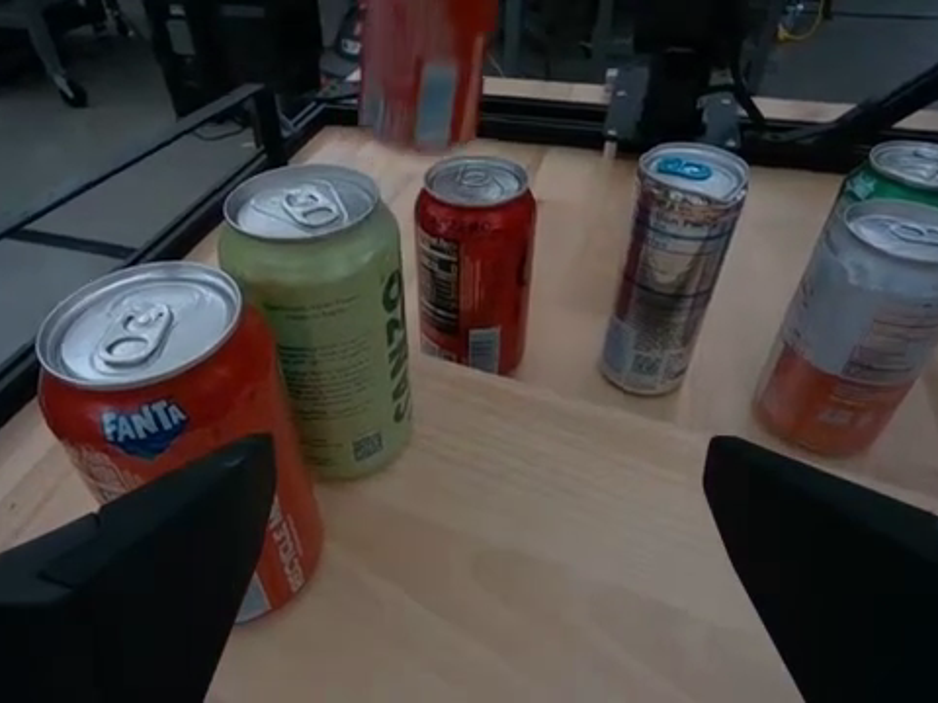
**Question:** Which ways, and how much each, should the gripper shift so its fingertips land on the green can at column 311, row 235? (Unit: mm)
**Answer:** Left: 53 mm, up: 22 mm and forward: 111 mm.

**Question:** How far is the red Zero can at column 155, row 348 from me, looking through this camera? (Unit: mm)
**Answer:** 167 mm.

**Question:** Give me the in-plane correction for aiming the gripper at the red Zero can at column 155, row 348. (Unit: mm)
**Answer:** Left: 86 mm and up: 1 mm.

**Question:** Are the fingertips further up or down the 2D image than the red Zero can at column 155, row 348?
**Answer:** Down.

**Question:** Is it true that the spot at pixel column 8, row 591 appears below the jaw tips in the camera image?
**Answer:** Yes.

